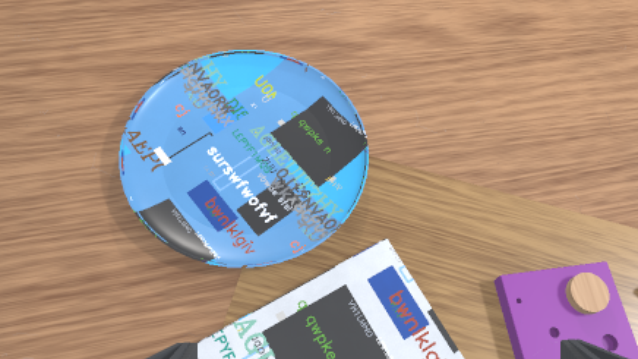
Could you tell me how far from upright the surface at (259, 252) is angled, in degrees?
67
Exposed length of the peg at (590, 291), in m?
0.01
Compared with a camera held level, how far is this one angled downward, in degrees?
64
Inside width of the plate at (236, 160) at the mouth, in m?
0.20
